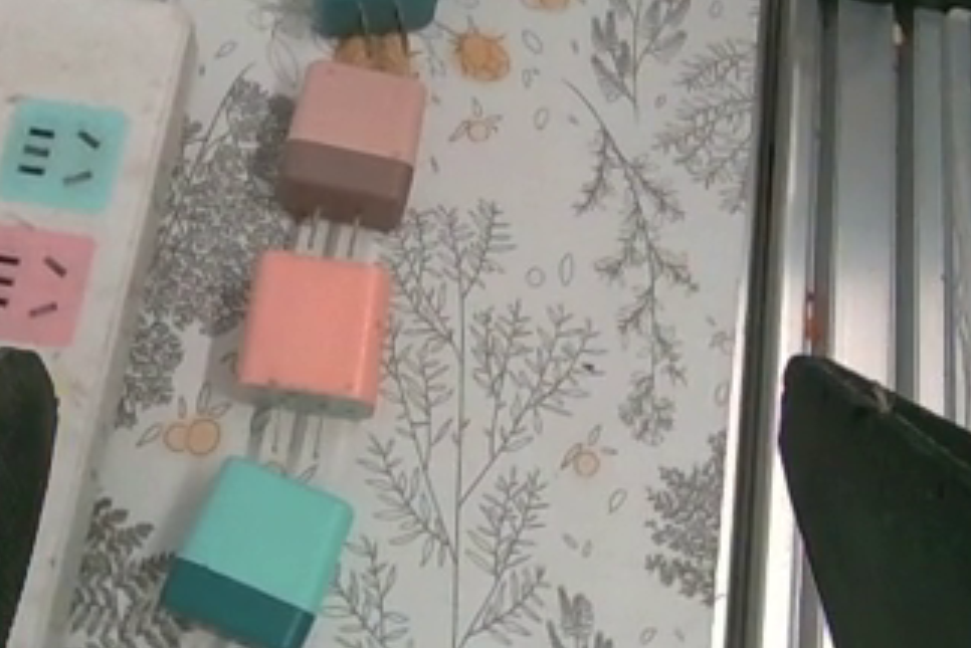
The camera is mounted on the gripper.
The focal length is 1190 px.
Going sideways from the right border of the picture to the teal plug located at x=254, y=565, would the path cross the white power strip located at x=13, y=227's horizontal position? -> no
If the teal plug is going to bump into the white power strip by moving sideways, it has to move which way in the picture, left or right? -> left
If a waterline drawn on the image rose steadily from its bottom edge, which of the white power strip or the teal plug would it reach first? -> the teal plug
